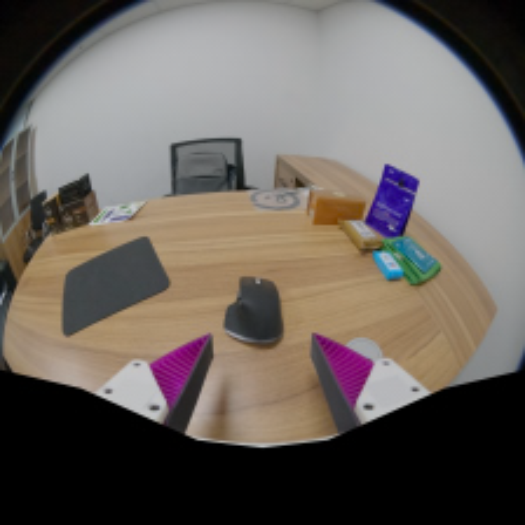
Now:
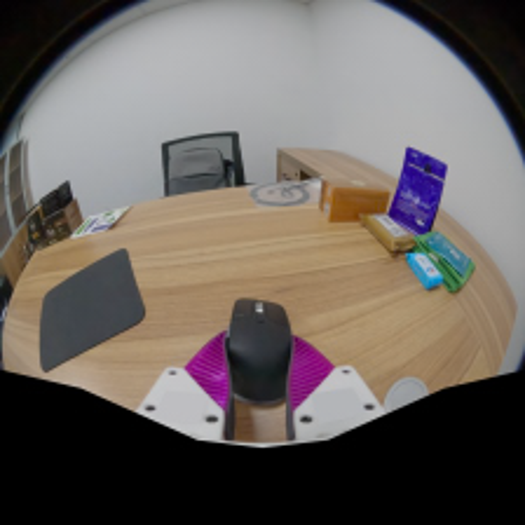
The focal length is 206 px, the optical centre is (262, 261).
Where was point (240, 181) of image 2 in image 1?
[240, 185]
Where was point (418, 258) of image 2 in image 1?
[382, 256]
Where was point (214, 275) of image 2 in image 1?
[222, 258]
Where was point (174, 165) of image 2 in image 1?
[182, 165]
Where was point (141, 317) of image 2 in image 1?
[167, 286]
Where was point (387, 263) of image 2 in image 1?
[356, 258]
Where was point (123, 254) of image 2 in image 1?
[145, 240]
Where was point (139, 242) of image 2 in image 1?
[159, 232]
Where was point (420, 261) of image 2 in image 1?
[384, 258]
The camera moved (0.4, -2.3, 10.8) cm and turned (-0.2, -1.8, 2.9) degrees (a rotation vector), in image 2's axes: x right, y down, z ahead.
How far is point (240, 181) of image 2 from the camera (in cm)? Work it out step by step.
Same point in image 1: (240, 185)
Lens distortion: small
Corrected for the turn = (240, 185) rotated by (0.2, 1.8, -2.9) degrees = (243, 185)
Disparity in y = 185 - 181 = 4 px, too small to triangulate
Depth ≈ 99.9 cm
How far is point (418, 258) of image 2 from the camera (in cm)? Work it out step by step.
Same point in image 1: (382, 256)
Lens distortion: too large to triangulate
Depth ≈ 28.3 cm
